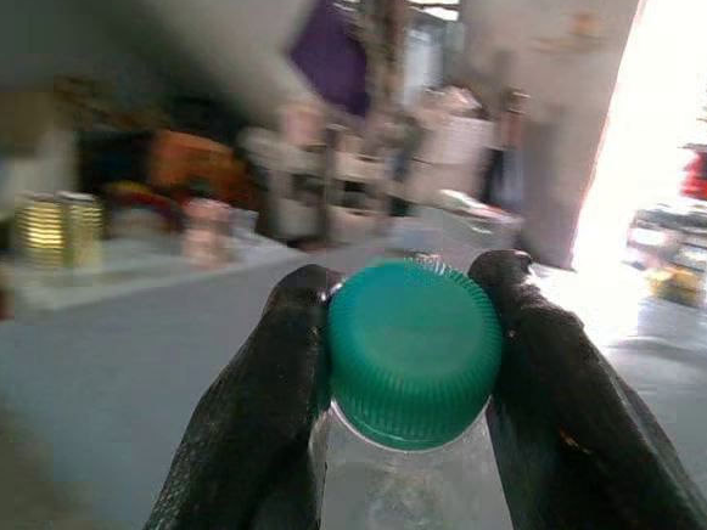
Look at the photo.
1. Quick check: how far is point (x=555, y=339) from point (x=34, y=209)? Use centimeters.
About 135.4cm
2. Where in the image do you see a green cap, and how far from the camera (in centimeters)? Write "NOT_FOUND" for anything that's not in the picture.
(x=415, y=350), 7.6cm
